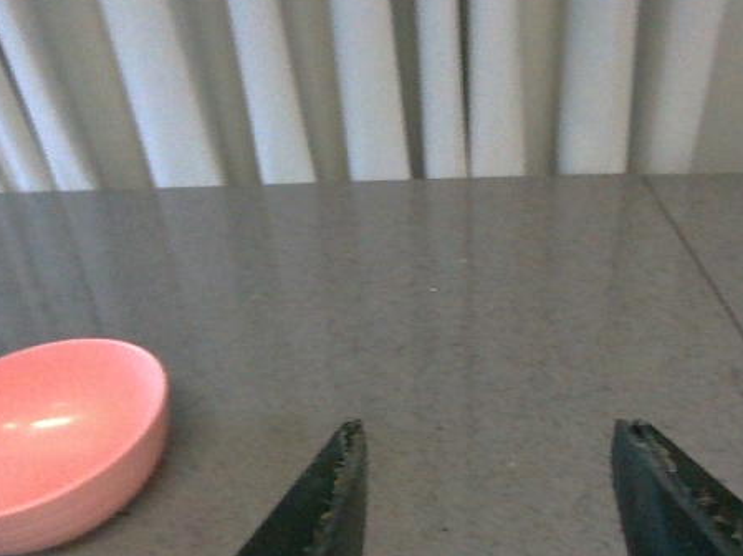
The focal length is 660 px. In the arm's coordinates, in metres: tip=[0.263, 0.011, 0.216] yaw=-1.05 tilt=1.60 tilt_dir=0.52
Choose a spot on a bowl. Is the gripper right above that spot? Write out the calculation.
Bowl: pixel (37, 445)
Spot straight below the gripper: below the picture
Error right in the picture ~ -0.231 m
Error up in the picture ~ 0.199 m
Picture right, in the arm's axes = (cos(yaw), sin(yaw)) = (cos(-1.05), sin(-1.05)) = (0.498, -0.867)
Picture up, in the arm's axes = (-sin(yaw), cos(yaw)) = (0.867, 0.498)
Move = error right * picture right + error up * picture up = -0.231 * (0.498, -0.867) + 0.199 * (0.867, 0.498) = (0.057, 0.299) m
Goal = tip + move = (0.263, 0.011) + (0.057, 0.299) = (0.320, 0.310) m
Length of the move = sqrt(0.057**2 + 0.299**2) = 0.304 m
Lined up (within 0.02 m)? 0.304 >= 0.02, so no
